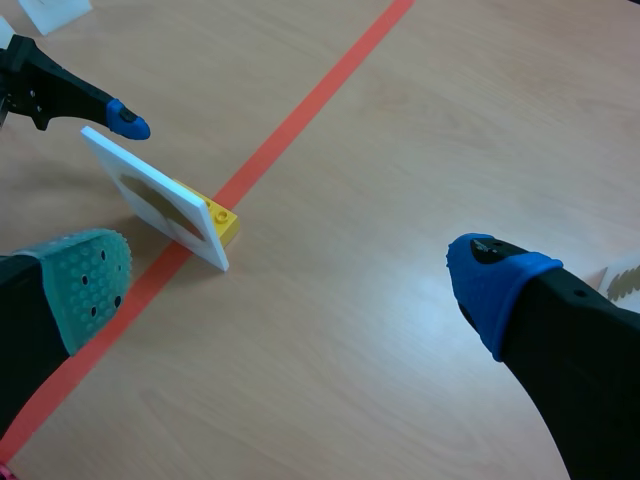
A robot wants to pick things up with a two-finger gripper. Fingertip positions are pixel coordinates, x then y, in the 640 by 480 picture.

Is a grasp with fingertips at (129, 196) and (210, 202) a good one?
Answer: No

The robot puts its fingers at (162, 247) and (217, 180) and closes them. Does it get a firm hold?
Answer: Yes

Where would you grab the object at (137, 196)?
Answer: [[129, 215], [186, 170]]

